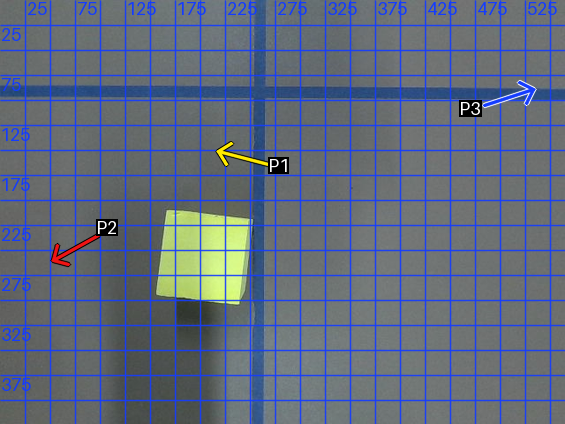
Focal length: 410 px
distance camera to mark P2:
0.354 metres
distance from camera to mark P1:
0.356 metres
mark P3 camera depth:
0.361 metres
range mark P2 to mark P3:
0.449 metres
